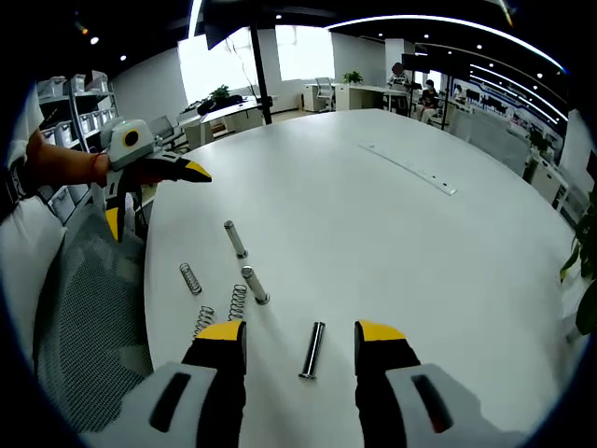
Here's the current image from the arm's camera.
The estimated depth of the point at (346, 373) from the camera is 15 cm.
The point at (169, 135) sits 274 cm from the camera.
For the point at (364, 276) versus the point at (320, 91), closer to the camera is the point at (364, 276).
The vector from the point at (169, 135) to the point at (290, 212) has a length of 388 cm.
